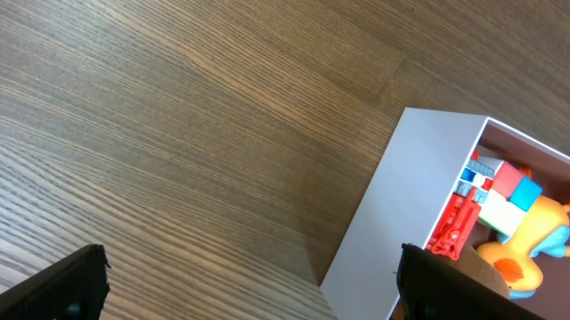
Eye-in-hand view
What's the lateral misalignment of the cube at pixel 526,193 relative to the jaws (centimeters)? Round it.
right 23 centimeters
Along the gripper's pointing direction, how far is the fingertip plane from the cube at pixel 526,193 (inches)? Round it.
6 inches
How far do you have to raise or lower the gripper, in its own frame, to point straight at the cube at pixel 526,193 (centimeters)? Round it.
down 9 centimeters
